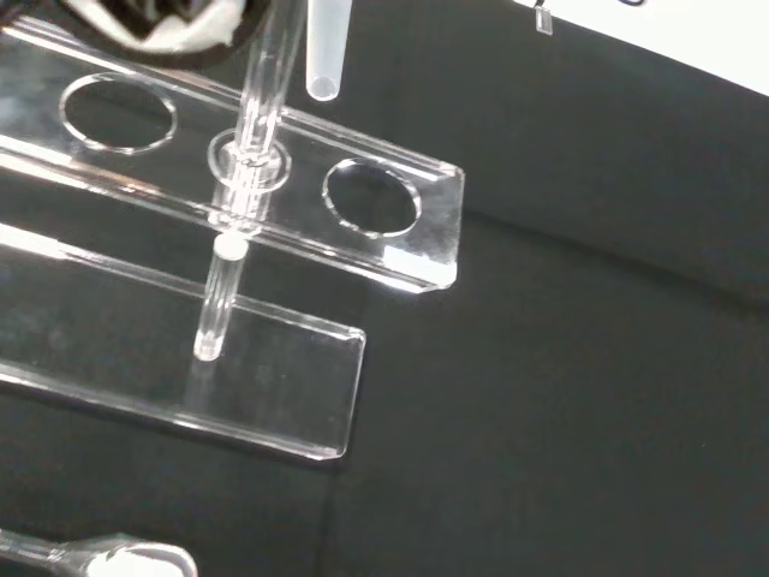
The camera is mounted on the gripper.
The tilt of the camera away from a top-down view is 39°.
